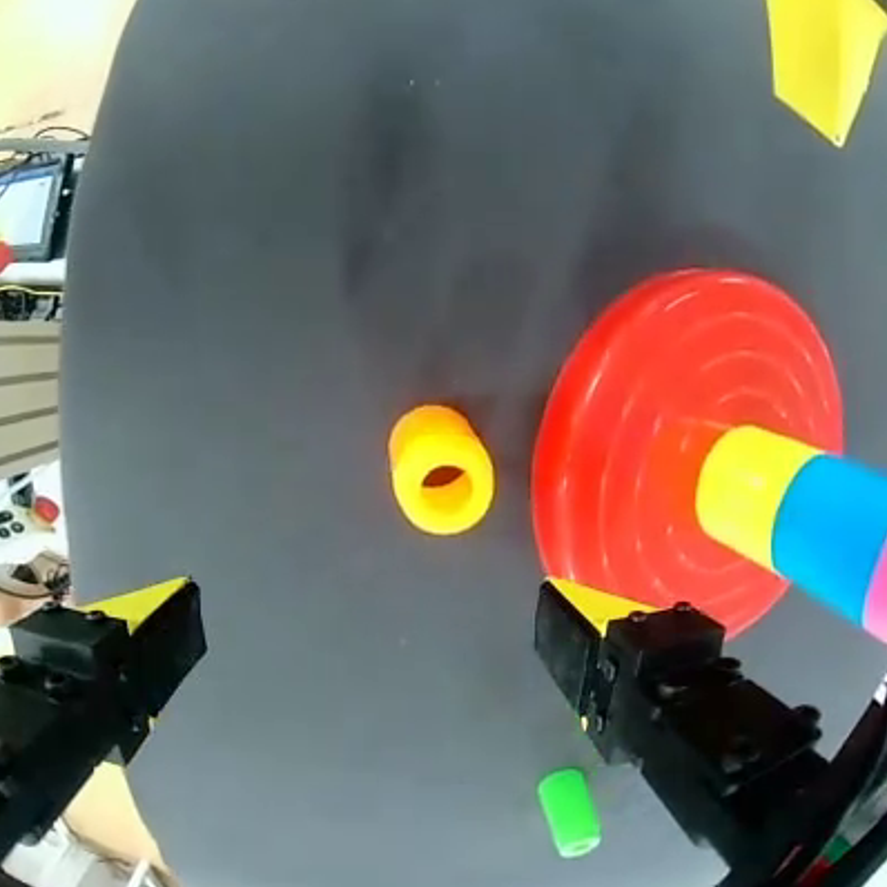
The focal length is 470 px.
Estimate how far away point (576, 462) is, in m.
0.152
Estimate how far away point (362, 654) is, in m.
0.191
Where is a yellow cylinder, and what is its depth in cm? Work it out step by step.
Location: (451, 446)
Edges: (393, 475), (491, 463)
Apparent size = sqrt((491 - 393)^2 + (475 - 463)^2) = 99 px
True size: about 2.6 cm
Distance = focal length * true size / apparent size = 470 * 2.6 / 99 = 12.3 cm
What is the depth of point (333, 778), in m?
0.207
